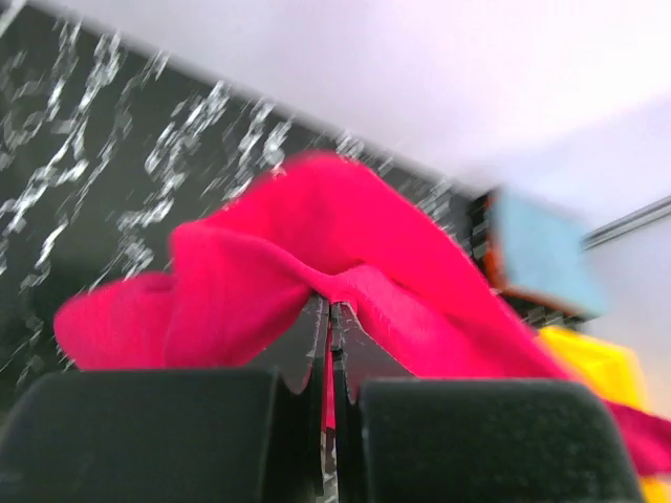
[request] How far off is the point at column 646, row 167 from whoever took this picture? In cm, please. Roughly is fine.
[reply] 75 cm.
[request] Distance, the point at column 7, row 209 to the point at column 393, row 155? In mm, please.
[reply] 594 mm.
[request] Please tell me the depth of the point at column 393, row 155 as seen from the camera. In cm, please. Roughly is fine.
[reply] 78 cm.
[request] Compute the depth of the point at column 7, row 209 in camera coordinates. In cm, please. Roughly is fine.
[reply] 44 cm.
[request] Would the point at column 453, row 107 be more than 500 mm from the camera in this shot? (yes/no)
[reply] Yes.
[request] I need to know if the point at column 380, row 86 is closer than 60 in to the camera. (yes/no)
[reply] Yes.
